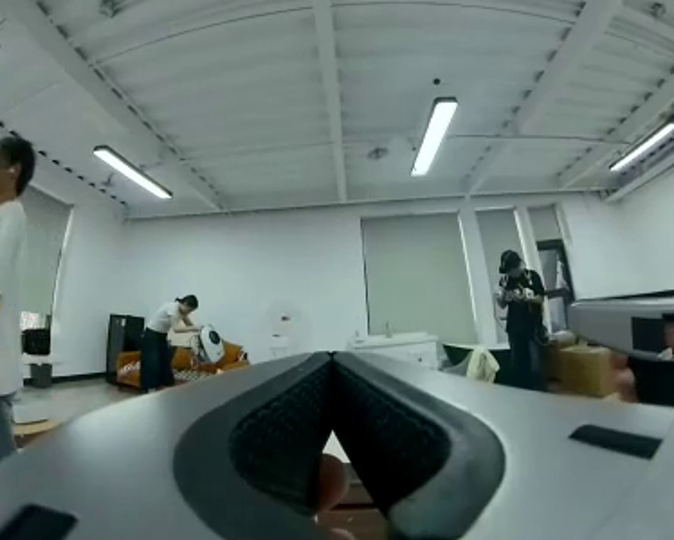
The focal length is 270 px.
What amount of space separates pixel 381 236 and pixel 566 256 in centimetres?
322.3

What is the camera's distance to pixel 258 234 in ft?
12.89

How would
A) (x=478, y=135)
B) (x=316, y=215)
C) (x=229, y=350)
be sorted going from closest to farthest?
1. (x=478, y=135)
2. (x=229, y=350)
3. (x=316, y=215)

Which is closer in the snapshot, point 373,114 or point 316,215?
point 373,114

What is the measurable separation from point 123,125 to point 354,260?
3.15 metres

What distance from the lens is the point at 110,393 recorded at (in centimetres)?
285.4

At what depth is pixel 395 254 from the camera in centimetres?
393.5

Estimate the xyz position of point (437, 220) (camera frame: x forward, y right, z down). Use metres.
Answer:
(3.997, 1.549, -0.734)

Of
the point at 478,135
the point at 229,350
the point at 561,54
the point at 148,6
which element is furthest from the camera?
the point at 229,350

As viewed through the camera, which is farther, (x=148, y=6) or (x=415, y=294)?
(x=415, y=294)

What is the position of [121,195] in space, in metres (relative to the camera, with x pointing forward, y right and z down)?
(3.524, -3.433, -1.058)

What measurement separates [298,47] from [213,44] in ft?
1.97

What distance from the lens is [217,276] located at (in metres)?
3.85

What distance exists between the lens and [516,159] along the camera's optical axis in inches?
120.36

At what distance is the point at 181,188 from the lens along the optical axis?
138.49 inches

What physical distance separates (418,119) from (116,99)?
281.9 centimetres

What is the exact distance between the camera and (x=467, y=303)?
3.81 m

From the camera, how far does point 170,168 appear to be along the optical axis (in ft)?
8.59

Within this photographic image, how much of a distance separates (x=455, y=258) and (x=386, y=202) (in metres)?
1.34

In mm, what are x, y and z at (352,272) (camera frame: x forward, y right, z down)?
(3813, 213, 42)

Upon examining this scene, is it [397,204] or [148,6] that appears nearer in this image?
[148,6]

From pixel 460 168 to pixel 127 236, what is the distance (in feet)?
17.82

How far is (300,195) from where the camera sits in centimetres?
381.6
